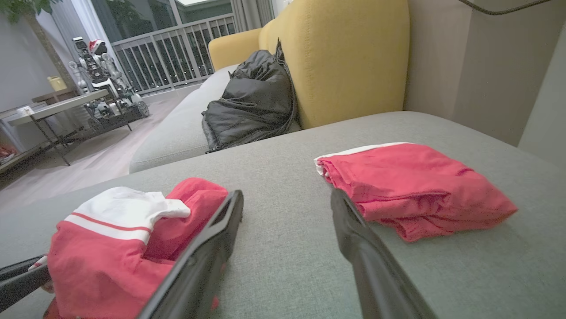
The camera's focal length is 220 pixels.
Tell me the distance from the camera to the black jacket @ (251,106). Tell me briefly.

I'd estimate 62.6 centimetres.

From where this photo was taken, how far away is the folded garment @ (416,186)? Tell me briefly.

I'd say 20.7 centimetres.

Which is nearer to us in this shot, pixel (187,79) or pixel (421,50)? Tell me briefly.

Going with pixel (421,50).

The folded garment @ (416,186) from the black jacket @ (251,106), distance? Tell me briefly.

About 50.1 centimetres, straight-line.

Work out how far pixel (263,14) is from pixel (439,253). Tell me briefly.

Straight line: 368.9 centimetres.

Give the depth of pixel (263,14) relative to the camera. Tell me briefly.

I'd estimate 315.0 centimetres.

